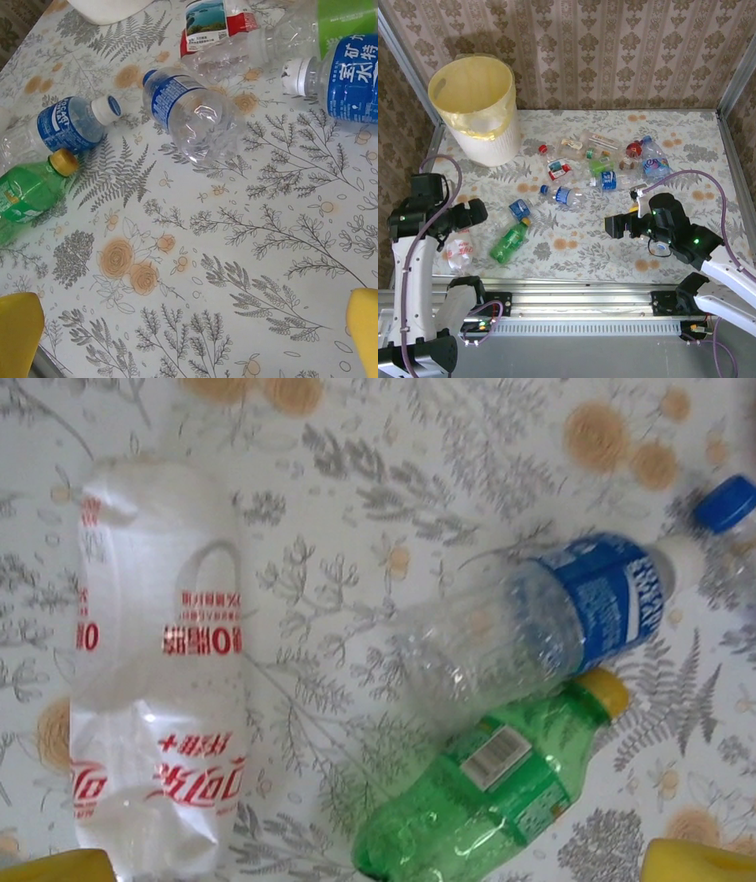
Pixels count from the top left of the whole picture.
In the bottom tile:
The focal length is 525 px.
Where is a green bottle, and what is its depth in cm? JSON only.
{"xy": [488, 800], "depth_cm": 23.8}
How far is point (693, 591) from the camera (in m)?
0.316
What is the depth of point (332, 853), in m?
0.286
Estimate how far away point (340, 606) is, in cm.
28.2
